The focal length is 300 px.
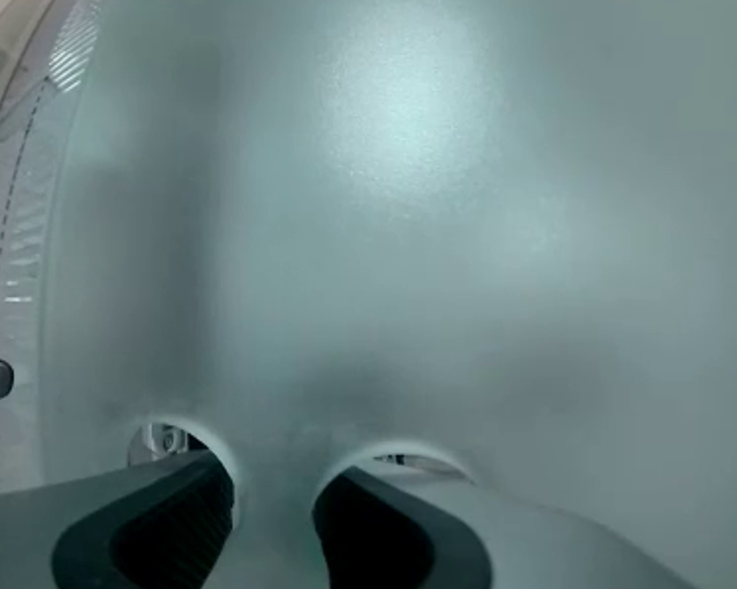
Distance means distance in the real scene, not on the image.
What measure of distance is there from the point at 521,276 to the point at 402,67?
0.14m

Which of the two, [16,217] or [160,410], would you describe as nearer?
[160,410]

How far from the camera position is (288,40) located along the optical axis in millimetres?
182

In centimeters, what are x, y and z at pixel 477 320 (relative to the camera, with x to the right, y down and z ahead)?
(5.5, 1.2, 15.2)

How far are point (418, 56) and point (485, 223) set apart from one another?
12.1 cm

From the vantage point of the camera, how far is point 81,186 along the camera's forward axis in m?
0.17

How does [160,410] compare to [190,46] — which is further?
[190,46]

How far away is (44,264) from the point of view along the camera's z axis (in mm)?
157

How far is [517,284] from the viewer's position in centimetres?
15.7

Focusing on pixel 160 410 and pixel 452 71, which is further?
pixel 452 71

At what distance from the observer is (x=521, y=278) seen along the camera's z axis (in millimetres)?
159

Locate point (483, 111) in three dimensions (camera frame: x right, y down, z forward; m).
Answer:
(0.073, -0.107, 0.167)

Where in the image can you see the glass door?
[501,170]

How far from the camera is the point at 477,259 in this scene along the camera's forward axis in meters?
0.16

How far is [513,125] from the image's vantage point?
165 millimetres

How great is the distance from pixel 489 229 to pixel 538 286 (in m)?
0.04

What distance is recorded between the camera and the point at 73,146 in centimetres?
17.4

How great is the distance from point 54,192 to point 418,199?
1.016 ft
